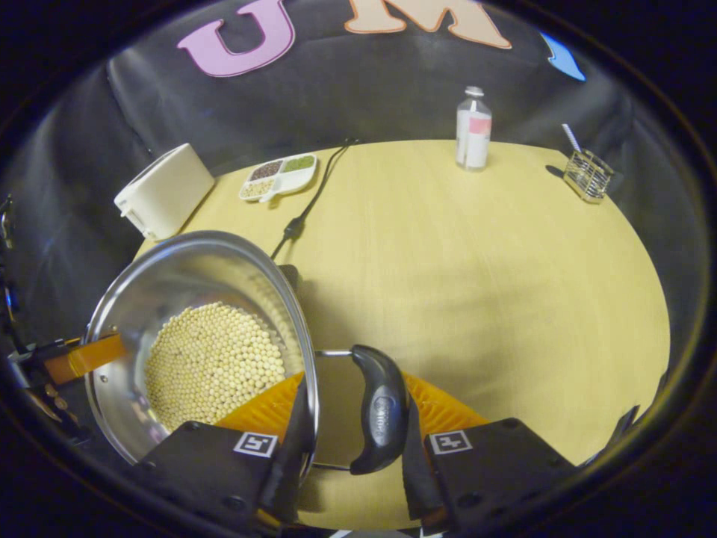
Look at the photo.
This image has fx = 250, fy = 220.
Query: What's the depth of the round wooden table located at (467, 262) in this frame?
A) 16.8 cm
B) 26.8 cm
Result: B) 26.8 cm
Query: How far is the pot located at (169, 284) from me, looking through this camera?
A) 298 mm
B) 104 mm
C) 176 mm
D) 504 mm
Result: C) 176 mm
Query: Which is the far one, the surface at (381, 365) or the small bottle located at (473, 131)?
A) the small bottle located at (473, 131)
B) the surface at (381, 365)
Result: A) the small bottle located at (473, 131)
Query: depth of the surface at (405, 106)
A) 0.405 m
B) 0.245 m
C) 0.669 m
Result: A) 0.405 m
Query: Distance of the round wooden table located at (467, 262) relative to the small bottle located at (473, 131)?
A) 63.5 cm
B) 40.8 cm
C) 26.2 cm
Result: C) 26.2 cm
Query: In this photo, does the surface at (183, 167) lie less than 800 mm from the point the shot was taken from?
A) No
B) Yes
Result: B) Yes
